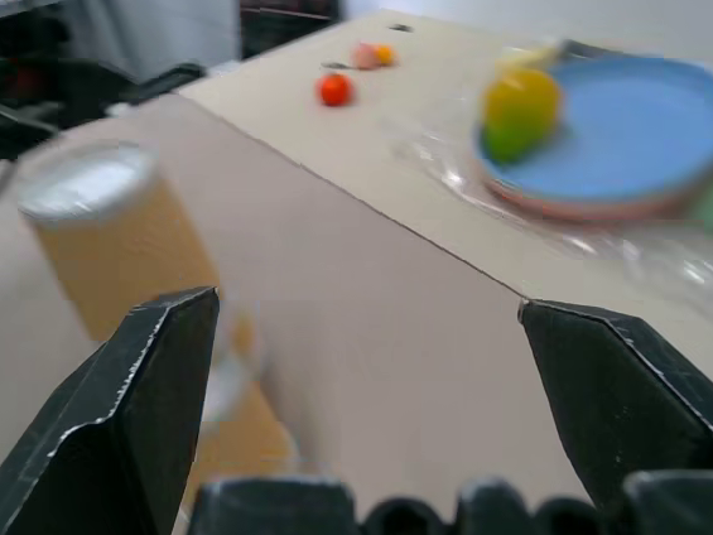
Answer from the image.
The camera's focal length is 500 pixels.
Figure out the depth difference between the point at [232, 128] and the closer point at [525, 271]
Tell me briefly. Just about 254 mm.
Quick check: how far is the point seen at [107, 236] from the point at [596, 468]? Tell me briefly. That's roughly 173 mm.
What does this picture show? A blurry view past two dark gripper fingers shows a table with tan cylindrical objects at the left, a few small colourful items at the back, and a blue plate holding something yellow and green.
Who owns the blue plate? The photo can't tell me that.
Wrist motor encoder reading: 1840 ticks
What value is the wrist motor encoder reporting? The wrist motor encoder reports 1840 ticks.
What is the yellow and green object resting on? It is resting on the blue plate.
